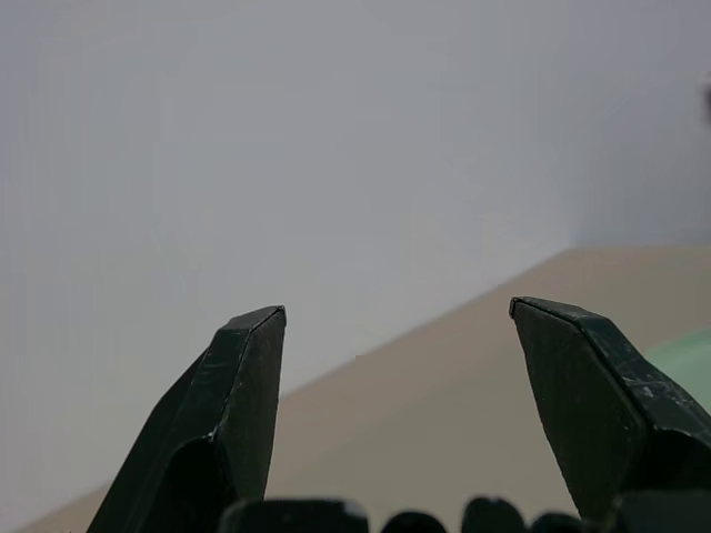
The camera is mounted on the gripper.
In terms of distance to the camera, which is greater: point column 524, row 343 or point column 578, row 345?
Point column 524, row 343
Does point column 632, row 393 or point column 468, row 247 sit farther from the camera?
Point column 468, row 247
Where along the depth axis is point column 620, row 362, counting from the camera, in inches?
2.7 inches
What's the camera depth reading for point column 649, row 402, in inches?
2.4 inches
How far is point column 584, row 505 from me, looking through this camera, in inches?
3.0 inches
